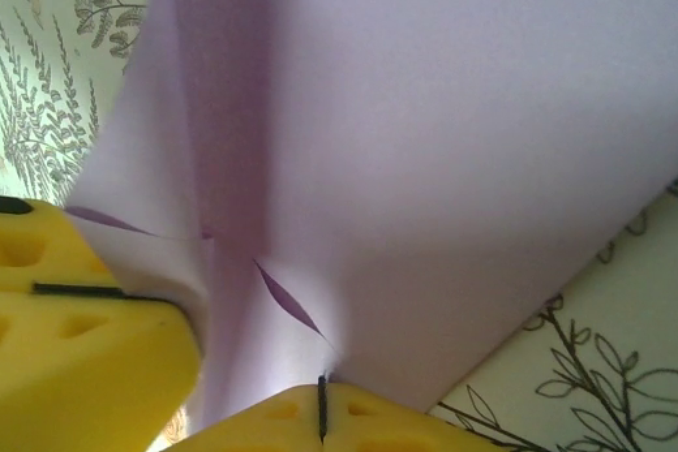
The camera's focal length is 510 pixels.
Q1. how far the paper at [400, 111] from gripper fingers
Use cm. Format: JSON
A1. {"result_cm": 5.8}

